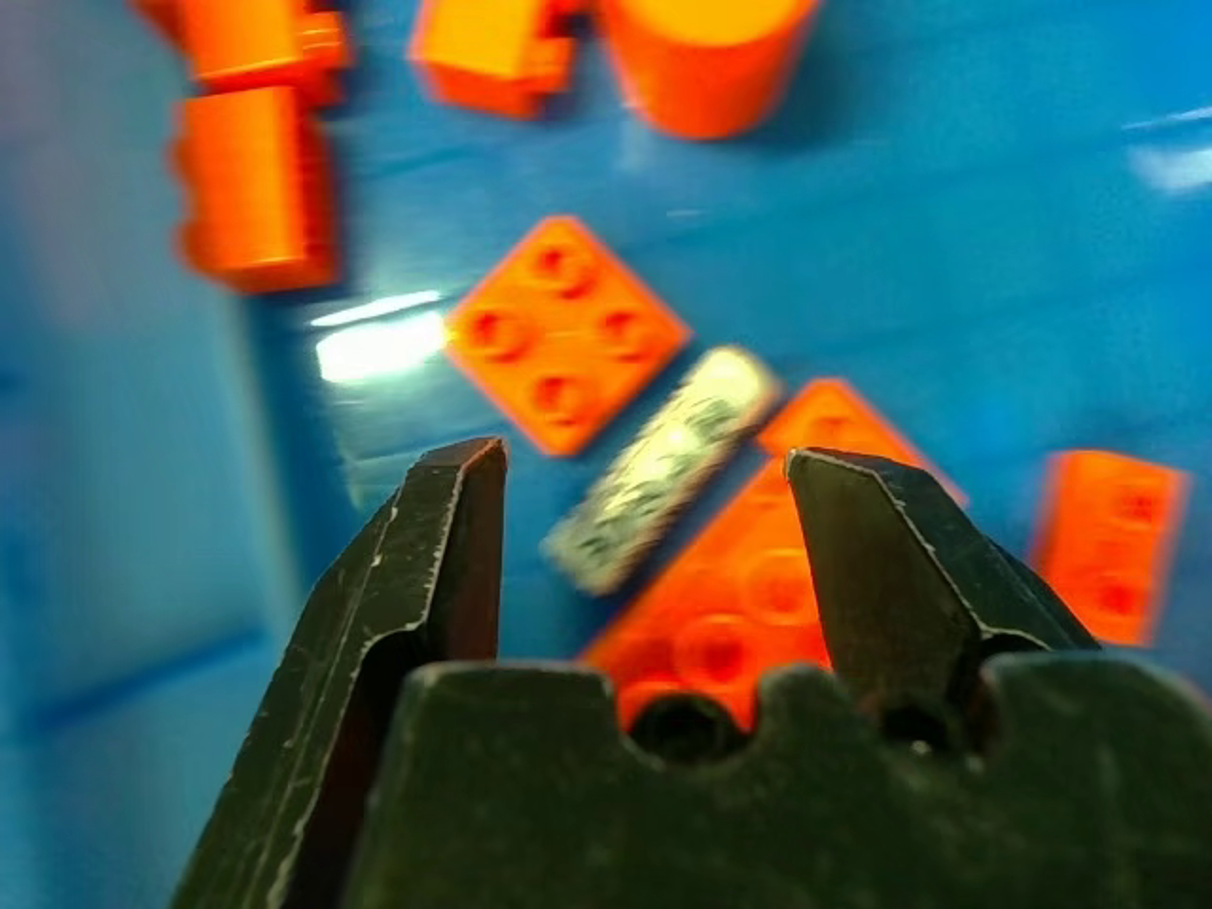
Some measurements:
<question>What's the grasp width for the battery?</question>
<answer>1.4 centimeters</answer>
<question>Before I go further, how long is the hollow orange brick at pixel 258,231?
a) 3.6 centimeters
b) 1.8 centimeters
c) 0.9 centimeters</question>
<answer>a) 3.6 centimeters</answer>
<question>Exceeds 1 centimeter in width: the hollow orange brick at pixel 258,231?
a) Yes
b) No</question>
<answer>a) Yes</answer>
<question>How long is the battery in actual size?
a) 0.6 centimeters
b) 5.1 centimeters
c) 1.3 centimeters
d) 2.5 centimeters</question>
<answer>b) 5.1 centimeters</answer>
<question>What's the range from the camera to the battery?
a) 13.2 centimeters
b) 6.4 centimeters</question>
<answer>a) 13.2 centimeters</answer>
